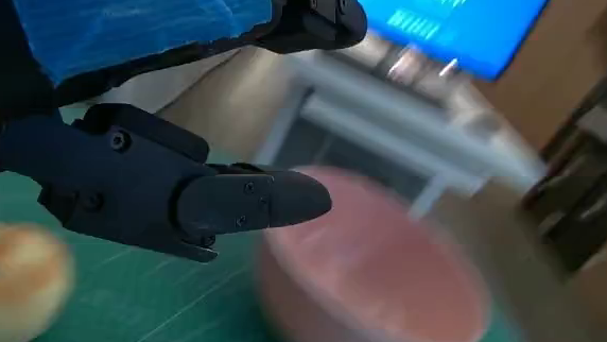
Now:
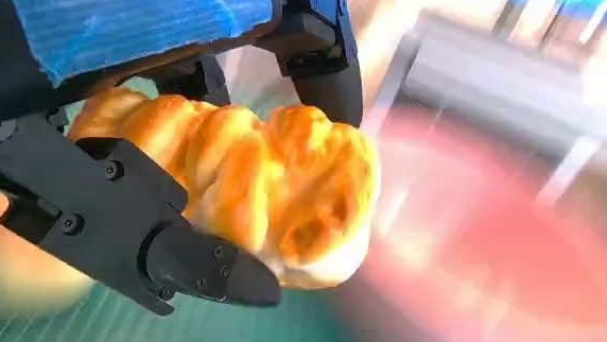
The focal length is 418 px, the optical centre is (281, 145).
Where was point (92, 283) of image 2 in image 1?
[50, 321]
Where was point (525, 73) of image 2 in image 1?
[403, 109]
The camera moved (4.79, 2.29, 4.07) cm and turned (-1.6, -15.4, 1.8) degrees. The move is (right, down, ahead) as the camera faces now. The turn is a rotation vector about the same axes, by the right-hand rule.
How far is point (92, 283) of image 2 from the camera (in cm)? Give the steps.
In image 1: (50, 321)
Lens distortion: small
Corrected for the turn = (50, 321) rotated by (1.6, 15.4, -1.8) degrees = (187, 296)
Disparity in x = 187 − 92 = 95 px
Pixels from centre = 187 − 281 = -94 px
Depth = (focal length × move right − pixels from centre × move ahead) ÷ disparity = (418 × 4.79 − (-94) × 4.07) ÷ 95 = (2002.22 − (-382.58)) ÷ 95 = 2384.8 ÷ 95 = 25.1 cm
